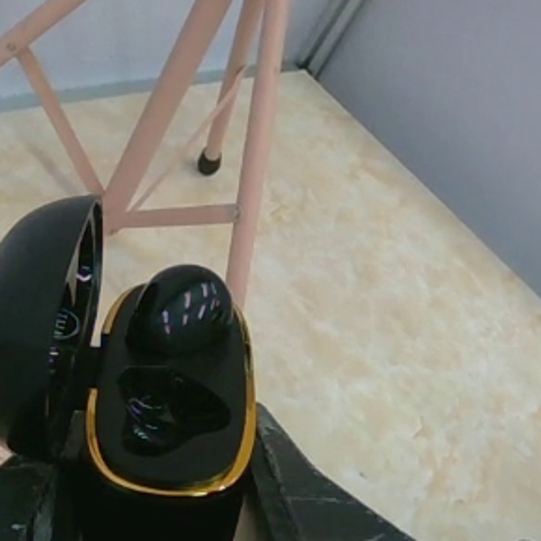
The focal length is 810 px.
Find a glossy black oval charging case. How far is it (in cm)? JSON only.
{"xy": [133, 405], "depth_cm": 10.8}
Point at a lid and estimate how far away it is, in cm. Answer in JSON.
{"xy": [34, 297], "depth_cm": 10.1}
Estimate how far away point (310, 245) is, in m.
0.718
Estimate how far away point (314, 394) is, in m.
0.597
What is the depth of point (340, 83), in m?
0.982
